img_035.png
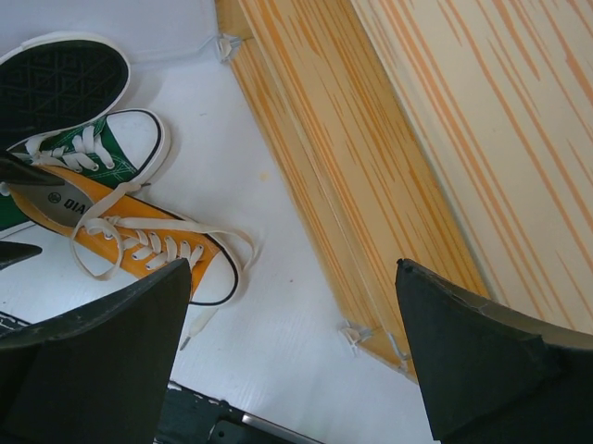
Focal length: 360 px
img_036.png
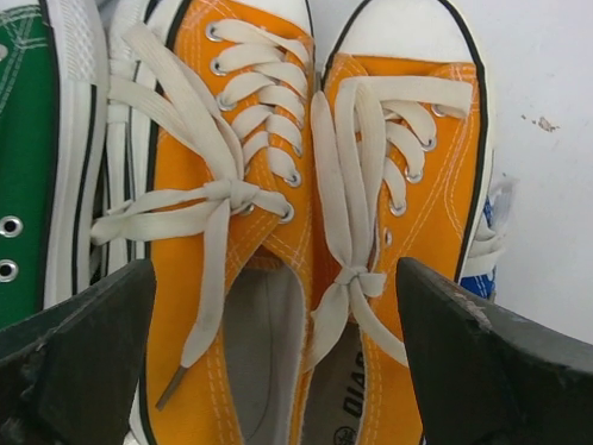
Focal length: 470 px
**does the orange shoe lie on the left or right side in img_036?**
right

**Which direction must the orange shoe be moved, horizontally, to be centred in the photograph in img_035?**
right

